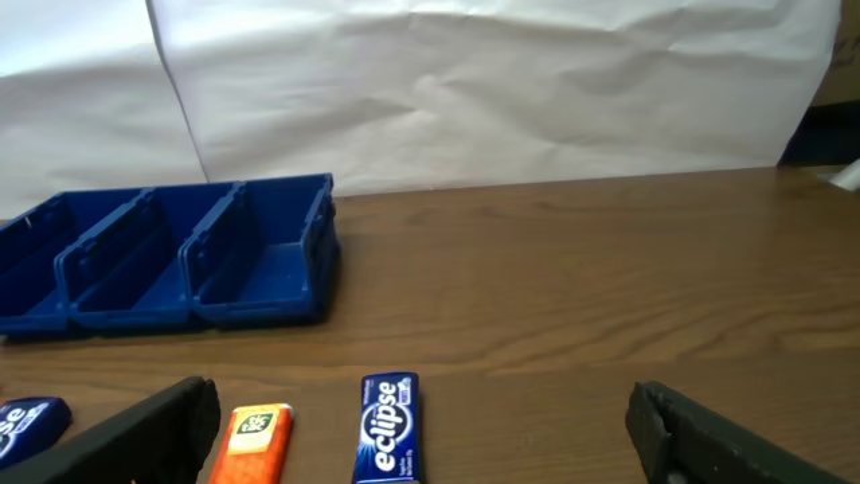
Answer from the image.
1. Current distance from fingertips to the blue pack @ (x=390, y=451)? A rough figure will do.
17 cm
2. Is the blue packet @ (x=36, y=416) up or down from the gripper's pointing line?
down
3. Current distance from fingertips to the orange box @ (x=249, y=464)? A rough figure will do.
21 cm
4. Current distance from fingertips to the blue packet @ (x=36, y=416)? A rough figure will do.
32 cm
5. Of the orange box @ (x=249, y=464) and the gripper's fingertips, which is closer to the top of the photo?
the gripper's fingertips
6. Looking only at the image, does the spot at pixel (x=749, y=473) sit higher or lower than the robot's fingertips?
lower
